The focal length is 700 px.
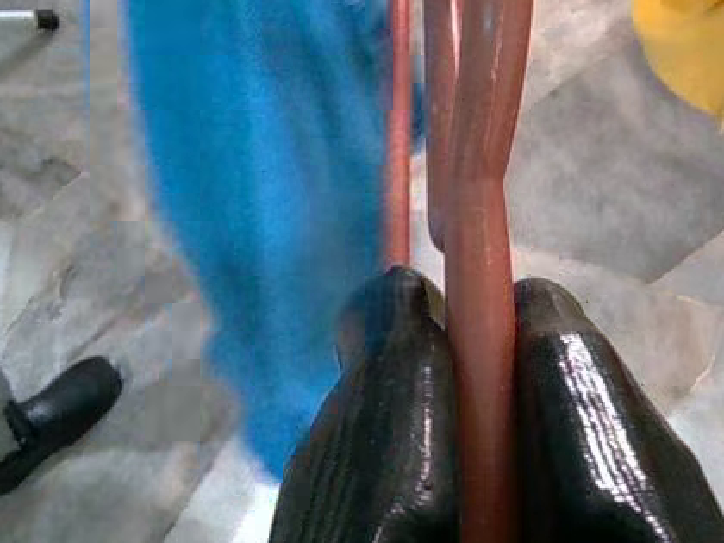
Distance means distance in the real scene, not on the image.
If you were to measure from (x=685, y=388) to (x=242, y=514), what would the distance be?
20.75 inches

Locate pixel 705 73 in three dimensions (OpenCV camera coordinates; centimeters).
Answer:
(33.6, -19.4, 66.3)

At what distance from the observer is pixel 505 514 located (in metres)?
0.07

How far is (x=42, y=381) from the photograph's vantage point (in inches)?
32.19

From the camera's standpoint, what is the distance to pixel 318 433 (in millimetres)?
65

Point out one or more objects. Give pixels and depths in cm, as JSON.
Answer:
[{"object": "red bar", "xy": [481, 323], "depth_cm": 7.4}]

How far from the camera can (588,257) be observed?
862mm

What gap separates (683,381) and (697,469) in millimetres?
829

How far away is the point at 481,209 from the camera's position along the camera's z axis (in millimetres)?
84

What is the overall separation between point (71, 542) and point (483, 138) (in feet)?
2.59

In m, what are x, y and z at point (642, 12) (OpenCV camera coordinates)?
(0.292, -0.270, 0.716)

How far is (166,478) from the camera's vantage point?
2.508ft

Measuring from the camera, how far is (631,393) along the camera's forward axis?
0.07 m

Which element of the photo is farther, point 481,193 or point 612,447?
point 481,193

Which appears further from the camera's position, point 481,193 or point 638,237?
point 638,237

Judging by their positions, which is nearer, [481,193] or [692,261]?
[481,193]

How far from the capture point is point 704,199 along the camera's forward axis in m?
0.89

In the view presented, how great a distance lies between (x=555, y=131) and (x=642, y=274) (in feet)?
0.74
